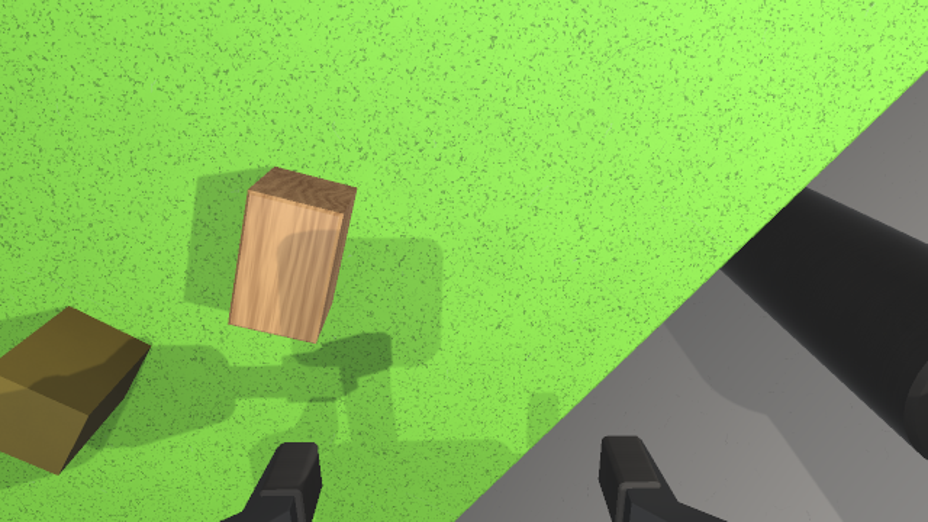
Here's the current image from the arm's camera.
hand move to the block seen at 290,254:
left 0.061 m, up 0.038 m, forward 0.067 m
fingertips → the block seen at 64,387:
0.164 m
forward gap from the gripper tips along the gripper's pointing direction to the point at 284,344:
0.106 m
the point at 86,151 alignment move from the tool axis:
left 0.149 m, up 0.070 m
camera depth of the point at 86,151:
0.239 m
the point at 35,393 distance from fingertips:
0.166 m
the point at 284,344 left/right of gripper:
left
